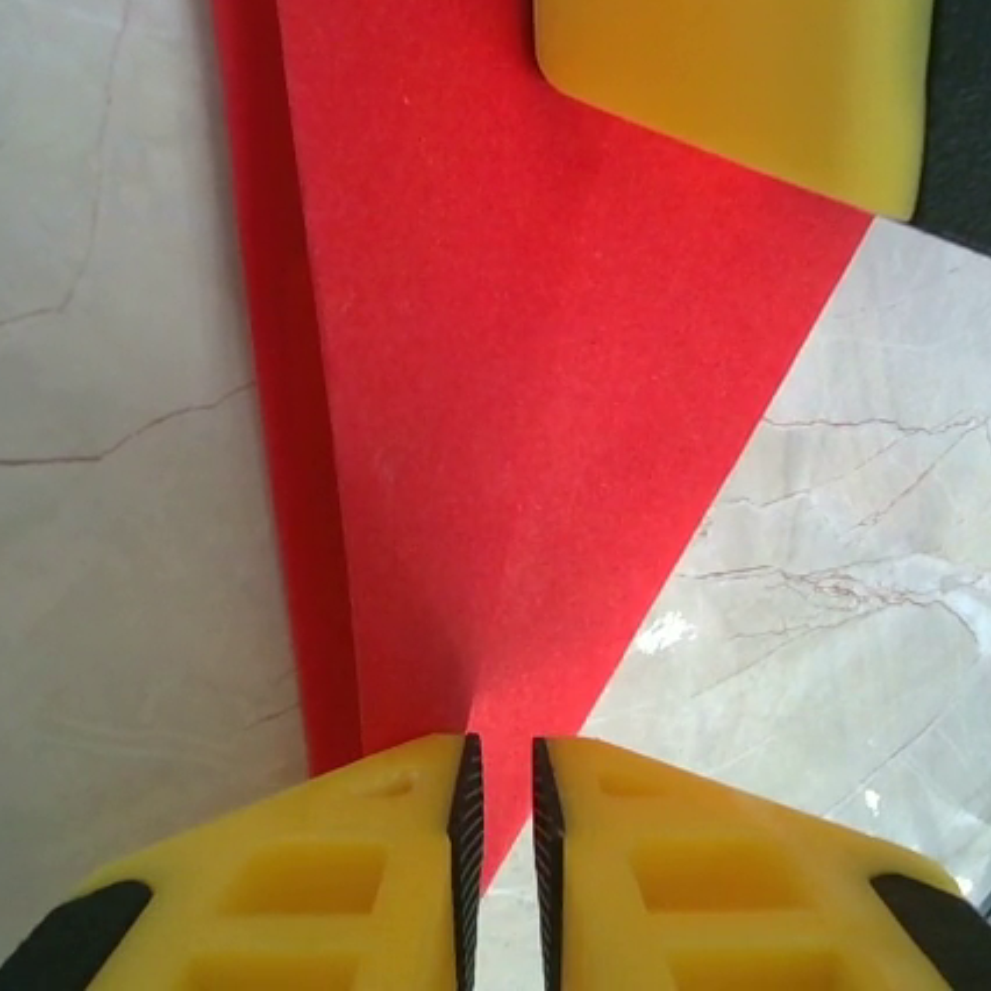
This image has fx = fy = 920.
<question>What is the depth gap between the gripper fingertips and the red paper @ (566, 303), along the approach direction only? Use meters.</question>
<answer>0.023 m.</answer>
<question>To have my jaws aim straight at the red paper @ (566, 303), which way in my camera view: up or down?</question>
<answer>Up.</answer>
